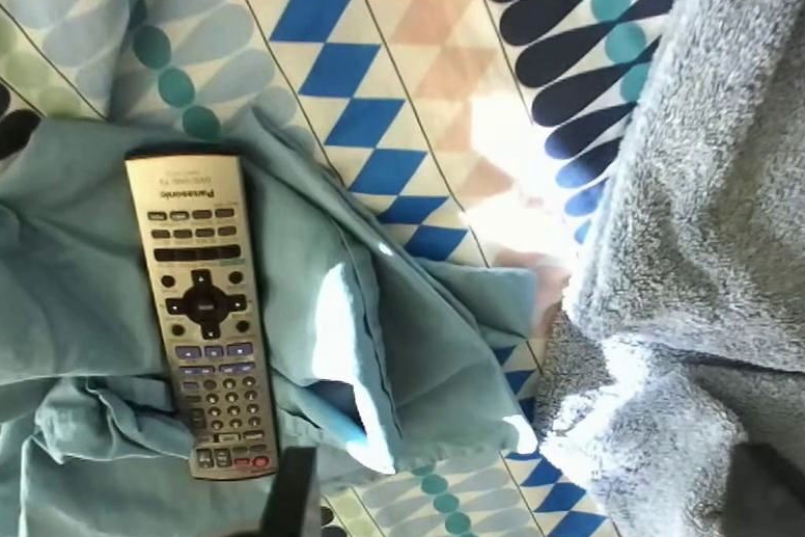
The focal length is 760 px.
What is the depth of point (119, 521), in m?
0.447
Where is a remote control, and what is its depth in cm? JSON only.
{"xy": [187, 191], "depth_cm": 34.0}
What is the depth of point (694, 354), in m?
0.408
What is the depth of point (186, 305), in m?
0.368
